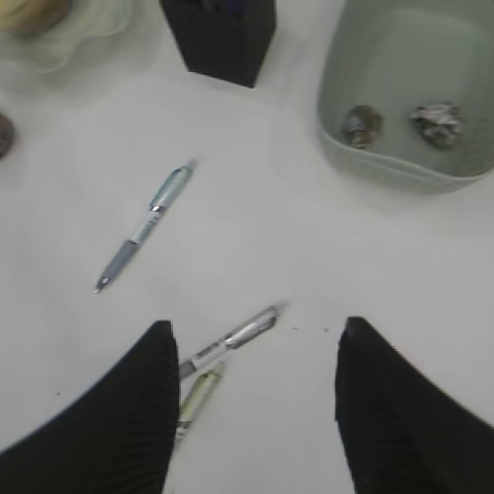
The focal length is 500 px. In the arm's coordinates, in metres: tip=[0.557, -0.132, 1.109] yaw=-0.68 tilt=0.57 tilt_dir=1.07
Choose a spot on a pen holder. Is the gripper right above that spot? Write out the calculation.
Pen holder: at (223, 36)
Spot straight below the gripper: (289, 306)
Offset right in the picture ≈ -0.049 m
Offset up in the picture ≈ 0.221 m
Picture right, in the arm's axes = (cos(yaw), sin(yaw)) = (cos(-0.68), sin(-0.68)) = (0.778, -0.629)
Picture up, in the arm's axes = (-sin(yaw), cos(yaw)) = (0.629, 0.778)
Move = offset right × picture right + offset up × picture up = -0.049 × (0.778, -0.629) + 0.221 × (0.629, 0.778) = (0.101, 0.203) m
Target = tip + move = (0.557, -0.132) + (0.101, 0.203) = (0.658, 0.071) m
Distance to move = √(0.101² + 0.203²) = 0.227 m
Lined up (within 0.02 m)? 0.227 ≥ 0.02, so no
